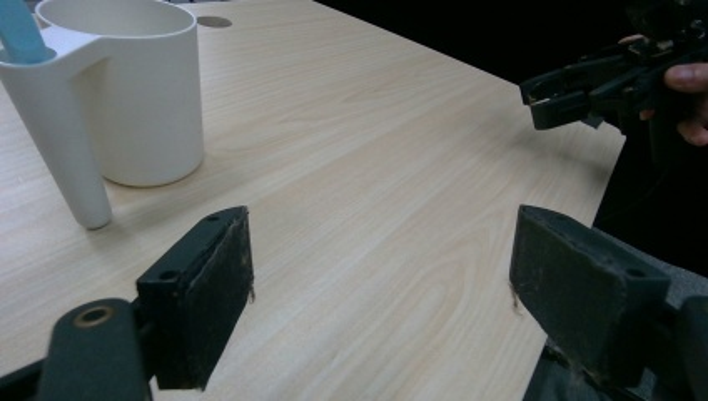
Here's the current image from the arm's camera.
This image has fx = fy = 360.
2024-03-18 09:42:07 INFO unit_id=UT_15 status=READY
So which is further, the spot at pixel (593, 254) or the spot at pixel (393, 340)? spot at pixel (393, 340)
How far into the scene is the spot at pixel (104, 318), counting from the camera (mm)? 61
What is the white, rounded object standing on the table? It is a white cup with a tapered, hollow handle.
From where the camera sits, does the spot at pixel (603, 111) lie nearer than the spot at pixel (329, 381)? no
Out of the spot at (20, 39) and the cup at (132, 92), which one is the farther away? cup
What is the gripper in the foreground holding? Nothing, its jaws are empty.
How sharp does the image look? Slightly soft and grainy.
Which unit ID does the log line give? UT_15
